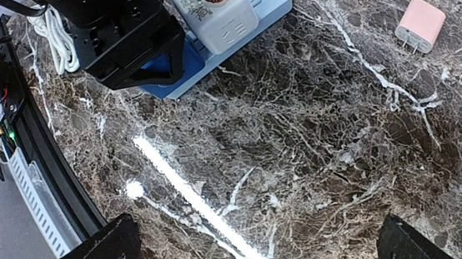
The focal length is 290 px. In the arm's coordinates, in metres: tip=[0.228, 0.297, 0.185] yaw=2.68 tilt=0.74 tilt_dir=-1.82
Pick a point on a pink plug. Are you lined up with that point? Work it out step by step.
Pink plug: pixel (419, 27)
Spot straight below the gripper: (295, 194)
Gap right in the image ≈ 0.133 m
Gap up in the image ≈ 0.152 m
Image right, in the arm's axes = (cos(yaw), sin(yaw)) = (cos(2.68), sin(2.68)) = (-0.895, 0.445)
Image up, in the arm's axes = (-sin(yaw), cos(yaw)) = (-0.445, -0.895)
Move = gap right · image right + gap up · image up = 0.133 · (-0.895, 0.445) + 0.152 · (-0.445, -0.895) = (-0.187, -0.077) m
New position = tip + move = (0.228, 0.297) + (-0.187, -0.077) = (0.041, 0.220) m
Distance to move = √((-0.187)² + (-0.077)²) = 0.202 m
Lined up (within 0.02 m)? 0.202 ≥ 0.02, so no
